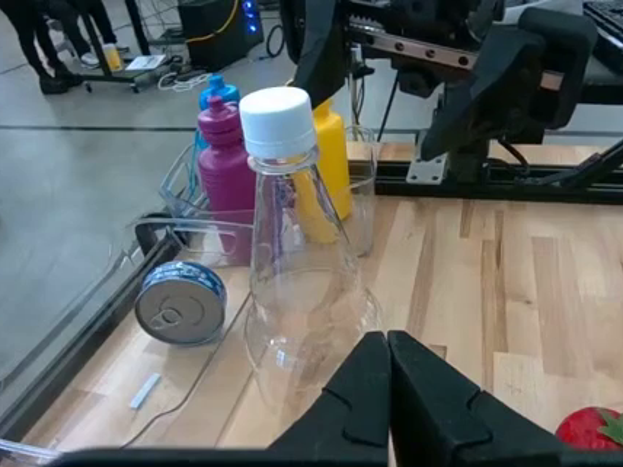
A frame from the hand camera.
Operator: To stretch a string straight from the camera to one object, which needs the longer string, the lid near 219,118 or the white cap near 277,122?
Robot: the lid
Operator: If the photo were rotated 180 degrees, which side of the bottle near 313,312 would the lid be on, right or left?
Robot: right
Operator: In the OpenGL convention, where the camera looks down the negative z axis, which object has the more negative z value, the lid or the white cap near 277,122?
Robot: the lid
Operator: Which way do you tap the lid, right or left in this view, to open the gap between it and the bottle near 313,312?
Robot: left
